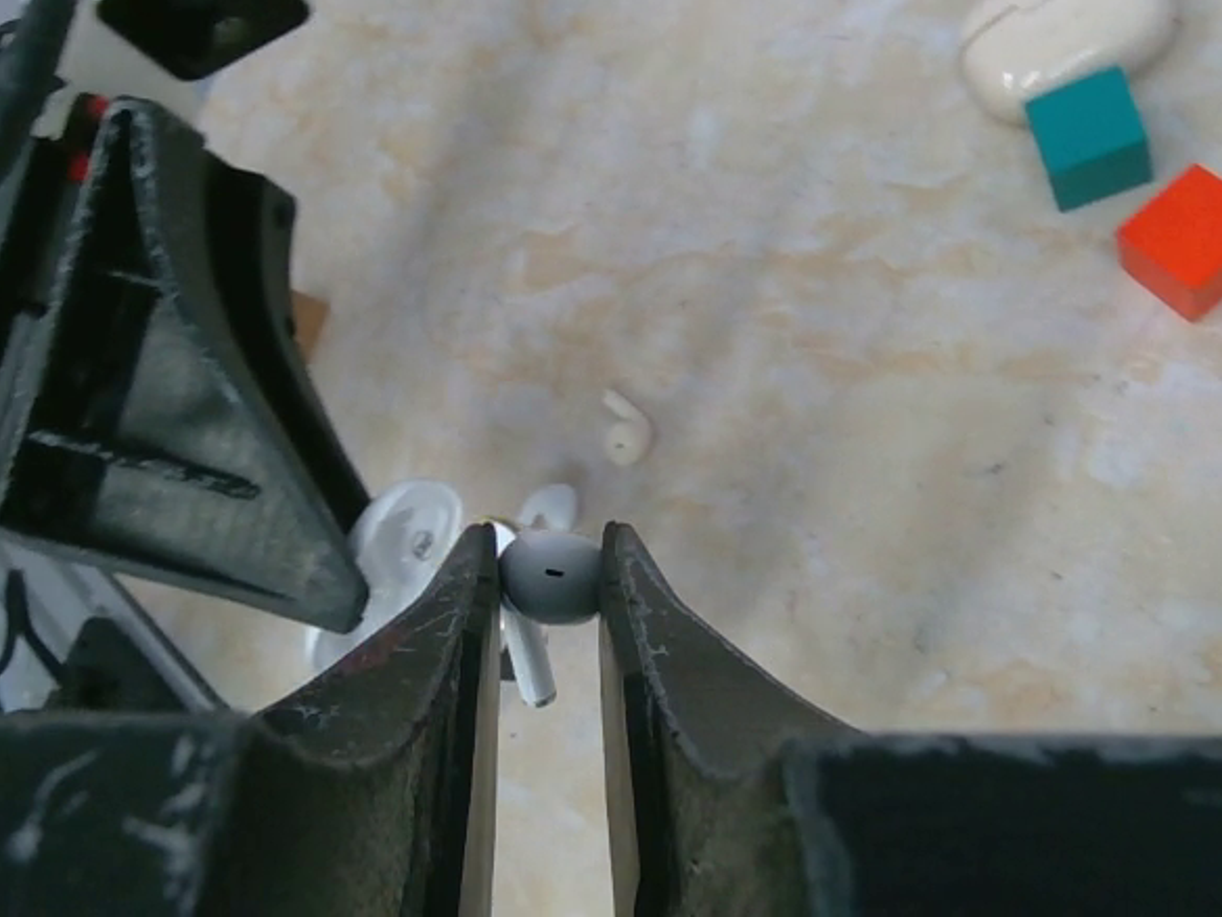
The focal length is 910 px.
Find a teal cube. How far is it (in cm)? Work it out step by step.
Pixel: (1082, 116)
Edges: (1070, 84), (1110, 194)
Apparent size = √((1110 - 1070)² + (194 - 84)²) = 117 px
True size ≈ 3.3 cm
Depth = focal length · true size / apparent size = 910 · 3.3 / 117 = 25.7 cm
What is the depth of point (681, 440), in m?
0.316
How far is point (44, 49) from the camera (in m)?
0.175
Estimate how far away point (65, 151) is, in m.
0.197
